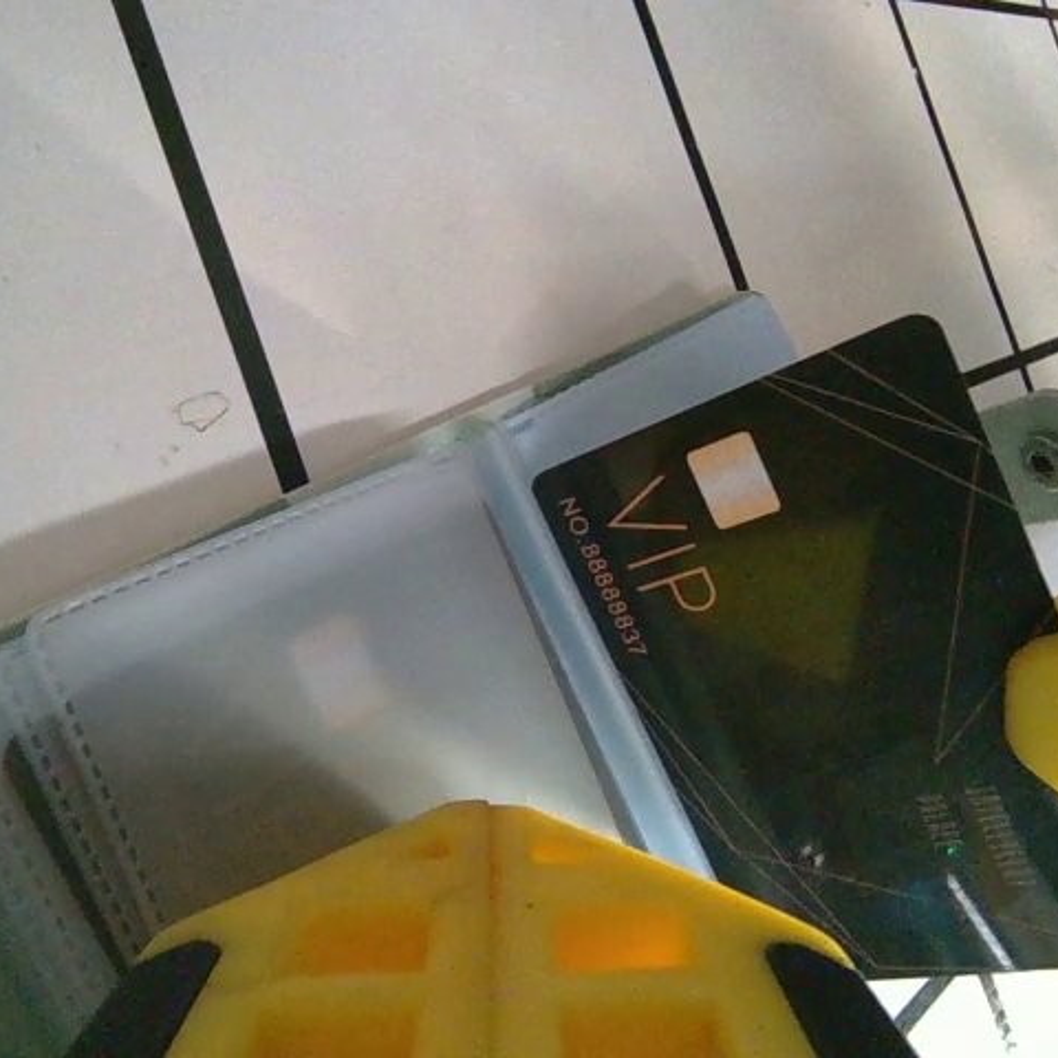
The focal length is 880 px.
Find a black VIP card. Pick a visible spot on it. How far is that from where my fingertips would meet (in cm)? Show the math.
Where the fingertips would meet: at (480, 851), depth: about 9.4 cm
Black VIP card: at (803, 560), depth: about 10.6 cm
Ahead = object depth - fingertip depth = 10.6 - 9.4 = 1.2 cm
Right of the fingertips: about 4.0 cm
Down from the fingertips: about -3.1 cm
Distance = sqrt(ahead^2 + right^2 + down^2) = sqrt(1.2^2 + 4.0^2 + (-3.1)^2) = 5.2 cm
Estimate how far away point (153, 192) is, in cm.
10.6
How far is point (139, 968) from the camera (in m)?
0.061
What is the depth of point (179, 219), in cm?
10.7
